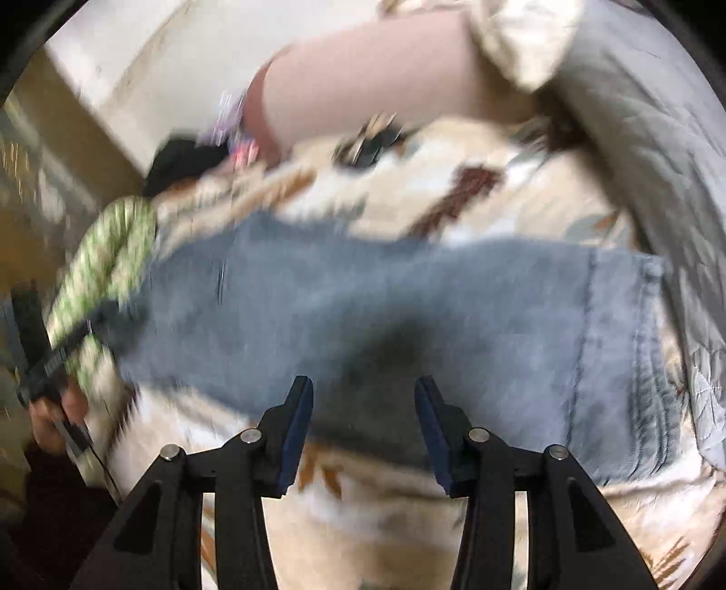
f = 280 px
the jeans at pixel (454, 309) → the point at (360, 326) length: 7 centimetres
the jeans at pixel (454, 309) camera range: 19 centimetres
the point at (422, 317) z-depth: 20 centimetres
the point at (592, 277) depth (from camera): 15 centimetres
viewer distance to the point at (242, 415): 22 centimetres
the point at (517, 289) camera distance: 18 centimetres
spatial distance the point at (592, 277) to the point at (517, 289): 7 centimetres
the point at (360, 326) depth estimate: 21 centimetres
